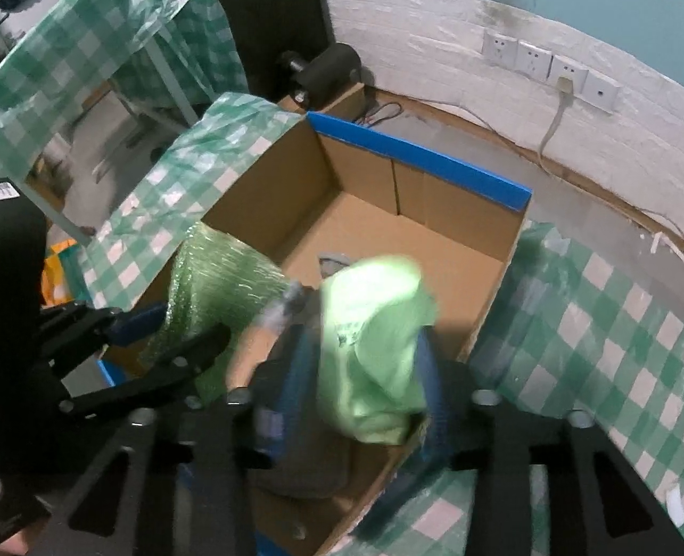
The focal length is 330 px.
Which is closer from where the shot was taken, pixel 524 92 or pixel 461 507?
pixel 461 507

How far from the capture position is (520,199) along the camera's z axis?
0.692 feet

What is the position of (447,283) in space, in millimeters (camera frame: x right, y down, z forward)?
(102, 6, 308)

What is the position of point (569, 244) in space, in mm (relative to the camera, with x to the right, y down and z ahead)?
(224, -30, 267)

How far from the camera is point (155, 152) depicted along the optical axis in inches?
40.23

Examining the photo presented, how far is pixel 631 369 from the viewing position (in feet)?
0.730

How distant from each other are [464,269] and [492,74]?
25.35 inches

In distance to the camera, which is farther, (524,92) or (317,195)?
(524,92)

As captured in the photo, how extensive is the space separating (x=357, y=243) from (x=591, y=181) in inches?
29.61

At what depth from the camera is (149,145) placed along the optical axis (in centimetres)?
116.3

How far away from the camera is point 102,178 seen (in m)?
1.184

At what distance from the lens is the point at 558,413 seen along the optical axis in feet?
0.751

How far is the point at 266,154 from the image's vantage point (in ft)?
0.931

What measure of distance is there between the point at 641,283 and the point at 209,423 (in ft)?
3.047

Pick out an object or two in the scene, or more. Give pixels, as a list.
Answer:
- mesh (211, 296)
- cloth (376, 344)

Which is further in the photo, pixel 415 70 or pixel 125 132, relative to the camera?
pixel 125 132

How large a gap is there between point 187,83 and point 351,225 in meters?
0.459

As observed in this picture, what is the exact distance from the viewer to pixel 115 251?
423mm
